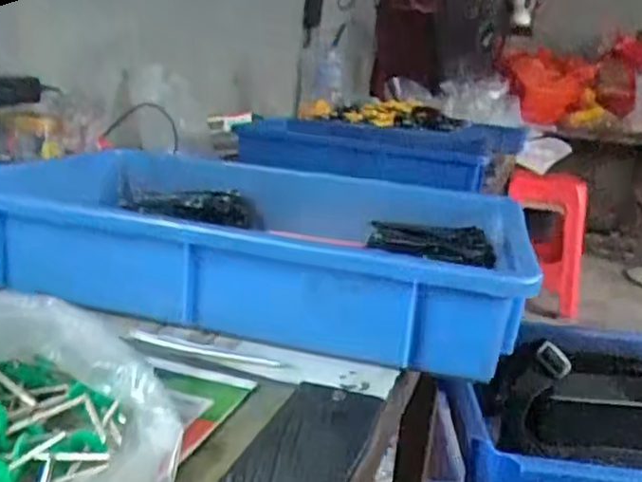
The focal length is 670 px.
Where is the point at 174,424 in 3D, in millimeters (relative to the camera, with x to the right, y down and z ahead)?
(-67, 84, 303)

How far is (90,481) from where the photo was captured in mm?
264

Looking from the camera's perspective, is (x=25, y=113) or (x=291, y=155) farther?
(x=291, y=155)

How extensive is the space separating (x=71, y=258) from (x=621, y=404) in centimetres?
48.7

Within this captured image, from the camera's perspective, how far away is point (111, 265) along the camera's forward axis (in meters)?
0.47

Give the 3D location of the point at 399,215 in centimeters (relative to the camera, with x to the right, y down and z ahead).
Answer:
(8.5, -2.7, 72.2)

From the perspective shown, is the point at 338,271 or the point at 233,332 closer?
the point at 338,271

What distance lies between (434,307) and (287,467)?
14.8 cm

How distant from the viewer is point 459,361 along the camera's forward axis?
16.36 inches

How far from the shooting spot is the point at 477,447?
479mm

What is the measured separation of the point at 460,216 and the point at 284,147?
0.60m

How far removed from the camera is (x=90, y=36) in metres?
1.41

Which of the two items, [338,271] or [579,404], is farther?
[579,404]

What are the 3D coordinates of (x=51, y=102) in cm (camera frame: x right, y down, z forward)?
(-40.9, -21.0, 100.6)

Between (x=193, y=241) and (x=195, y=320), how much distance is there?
63 mm

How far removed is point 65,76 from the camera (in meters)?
1.41

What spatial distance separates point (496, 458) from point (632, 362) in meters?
0.30

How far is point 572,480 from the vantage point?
0.44 metres

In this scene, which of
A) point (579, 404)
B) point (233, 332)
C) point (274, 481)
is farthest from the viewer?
point (579, 404)

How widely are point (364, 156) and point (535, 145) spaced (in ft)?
4.06

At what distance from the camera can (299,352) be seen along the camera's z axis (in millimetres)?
446

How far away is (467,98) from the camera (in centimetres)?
219.3

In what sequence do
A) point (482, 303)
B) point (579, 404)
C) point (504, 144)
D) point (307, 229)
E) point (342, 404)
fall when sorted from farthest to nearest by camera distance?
point (504, 144)
point (307, 229)
point (579, 404)
point (482, 303)
point (342, 404)
